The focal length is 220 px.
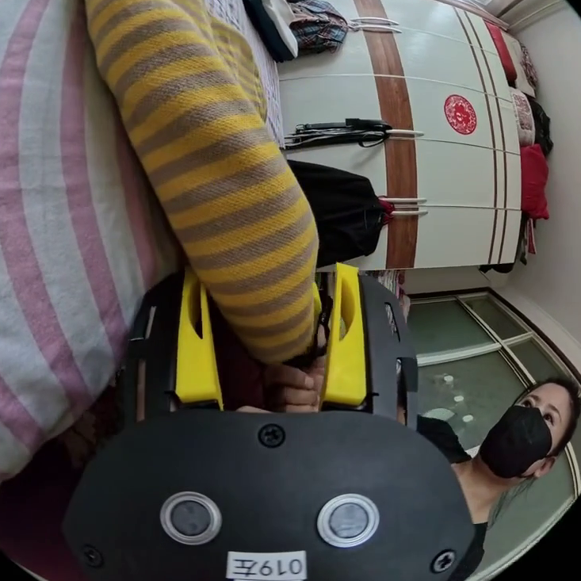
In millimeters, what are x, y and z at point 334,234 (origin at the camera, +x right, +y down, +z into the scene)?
(319, -390, 1527)

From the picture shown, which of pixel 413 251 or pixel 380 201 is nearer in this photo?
pixel 380 201

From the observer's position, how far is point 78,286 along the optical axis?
0.077 meters

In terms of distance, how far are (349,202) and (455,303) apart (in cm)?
224.8

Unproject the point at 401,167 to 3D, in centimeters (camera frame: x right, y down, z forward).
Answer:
(88.1, -90.0, 143.1)

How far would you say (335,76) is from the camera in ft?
3.790

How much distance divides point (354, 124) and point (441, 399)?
226.4 cm

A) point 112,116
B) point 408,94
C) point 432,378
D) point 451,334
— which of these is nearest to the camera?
point 112,116

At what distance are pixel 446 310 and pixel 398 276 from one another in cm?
117.0

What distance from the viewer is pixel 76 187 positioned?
6.9cm

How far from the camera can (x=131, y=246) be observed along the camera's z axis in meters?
0.113

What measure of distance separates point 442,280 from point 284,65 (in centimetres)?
292.2

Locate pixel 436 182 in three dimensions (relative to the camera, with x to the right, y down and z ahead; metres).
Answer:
(1.200, -0.808, 1.447)

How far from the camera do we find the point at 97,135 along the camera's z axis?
0.239ft

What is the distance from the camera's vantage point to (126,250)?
0.109 metres

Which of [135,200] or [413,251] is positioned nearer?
[135,200]

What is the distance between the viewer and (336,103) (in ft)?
4.135

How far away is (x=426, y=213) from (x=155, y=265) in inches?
77.20

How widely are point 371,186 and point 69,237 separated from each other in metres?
1.684

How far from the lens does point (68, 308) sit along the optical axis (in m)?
0.072

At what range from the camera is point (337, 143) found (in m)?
1.402

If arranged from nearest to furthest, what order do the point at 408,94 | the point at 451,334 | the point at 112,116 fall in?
the point at 112,116
the point at 408,94
the point at 451,334
